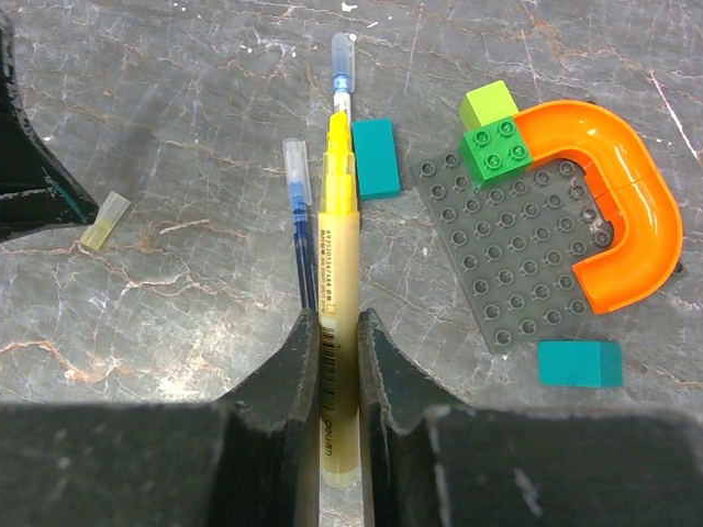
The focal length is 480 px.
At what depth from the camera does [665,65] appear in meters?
0.316

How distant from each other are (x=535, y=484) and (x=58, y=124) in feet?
1.241

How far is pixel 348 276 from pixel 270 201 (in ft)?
0.641

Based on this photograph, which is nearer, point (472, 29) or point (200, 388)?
point (200, 388)

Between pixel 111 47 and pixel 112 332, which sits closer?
pixel 112 332

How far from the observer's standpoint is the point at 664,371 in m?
0.280

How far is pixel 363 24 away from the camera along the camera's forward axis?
32.9cm

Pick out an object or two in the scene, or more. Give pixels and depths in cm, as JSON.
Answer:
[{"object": "green brick", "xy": [490, 132], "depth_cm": 28.1}, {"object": "orange arch", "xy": [613, 198], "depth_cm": 27.3}, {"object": "yellow pen", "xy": [336, 243], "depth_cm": 12.2}, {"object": "grey studded plate", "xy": [521, 253], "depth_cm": 28.7}]

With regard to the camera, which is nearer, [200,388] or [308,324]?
[308,324]

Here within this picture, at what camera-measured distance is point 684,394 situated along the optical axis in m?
0.277

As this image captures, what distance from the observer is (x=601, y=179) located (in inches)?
10.88

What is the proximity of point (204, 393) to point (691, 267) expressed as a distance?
1.008 feet

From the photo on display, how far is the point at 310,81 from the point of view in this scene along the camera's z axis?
1.058 feet

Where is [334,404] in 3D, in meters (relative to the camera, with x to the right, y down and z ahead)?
(-0.005, 0.037, 0.126)

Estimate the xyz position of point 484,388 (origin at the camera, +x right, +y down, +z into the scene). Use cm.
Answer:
(7.9, 7.4, 28.1)

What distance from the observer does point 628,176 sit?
10.82 inches

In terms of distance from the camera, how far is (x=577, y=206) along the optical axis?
0.951ft

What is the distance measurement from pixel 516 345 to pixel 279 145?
19.5 centimetres
